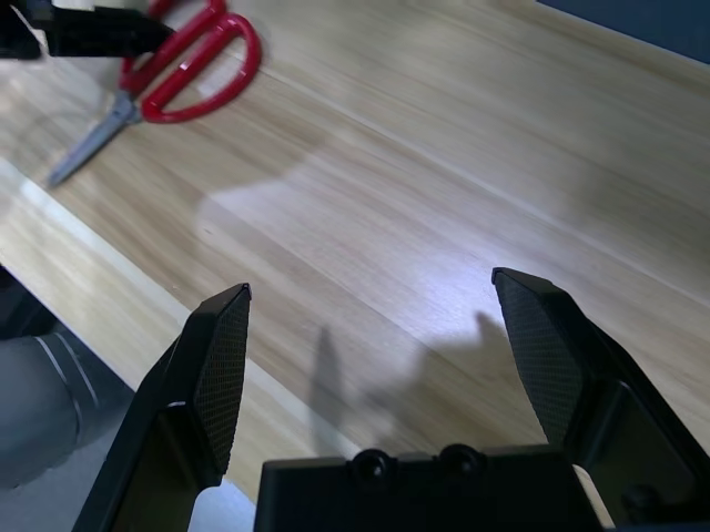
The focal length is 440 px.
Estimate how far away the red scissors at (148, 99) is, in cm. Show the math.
True span ≈ 14.2 cm
Endpoints: (60, 162), (252, 27)
Span in the image = √((252 - 60)² + (162 - 27)²) = 235 px
Depth = focal length · true span / span in the image = 440 · 14.2 / 235 = 26.6 cm
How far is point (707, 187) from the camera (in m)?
0.183
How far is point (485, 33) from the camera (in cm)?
22.1
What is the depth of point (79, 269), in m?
0.247
